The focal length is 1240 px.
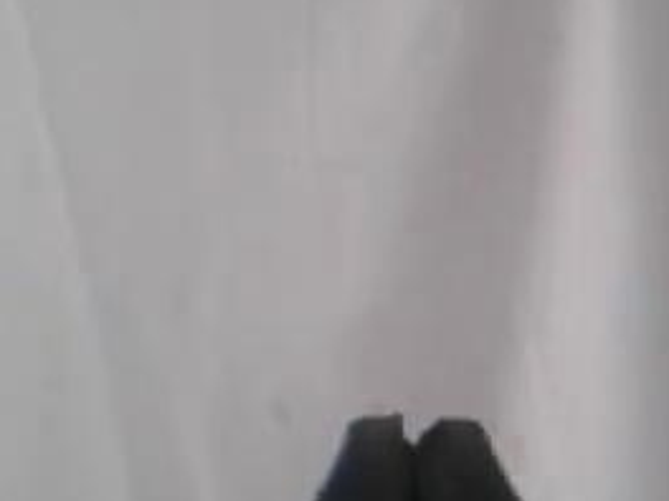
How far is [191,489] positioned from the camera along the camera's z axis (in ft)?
1.507

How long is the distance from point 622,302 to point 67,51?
0.231 meters

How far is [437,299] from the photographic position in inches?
18.14

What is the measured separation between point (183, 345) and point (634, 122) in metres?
0.190

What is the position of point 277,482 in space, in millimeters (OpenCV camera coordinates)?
(-20, 83, 457)

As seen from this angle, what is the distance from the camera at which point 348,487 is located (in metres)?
0.100

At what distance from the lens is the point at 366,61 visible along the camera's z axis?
47.0cm

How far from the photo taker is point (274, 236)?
1.524ft

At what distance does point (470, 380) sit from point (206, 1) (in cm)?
17.5

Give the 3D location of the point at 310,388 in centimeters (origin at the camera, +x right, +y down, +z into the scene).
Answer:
(-0.9, 5.0, 46.1)

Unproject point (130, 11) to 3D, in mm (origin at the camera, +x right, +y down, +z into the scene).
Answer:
(-78, -92, 478)

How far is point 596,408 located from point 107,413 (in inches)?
7.06

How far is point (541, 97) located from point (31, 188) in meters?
0.196

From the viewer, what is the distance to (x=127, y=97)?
47.5cm

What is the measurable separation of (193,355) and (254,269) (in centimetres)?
3.8

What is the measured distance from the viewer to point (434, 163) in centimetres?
46.6

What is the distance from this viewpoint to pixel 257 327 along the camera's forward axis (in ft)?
1.518

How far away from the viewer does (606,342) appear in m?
0.462
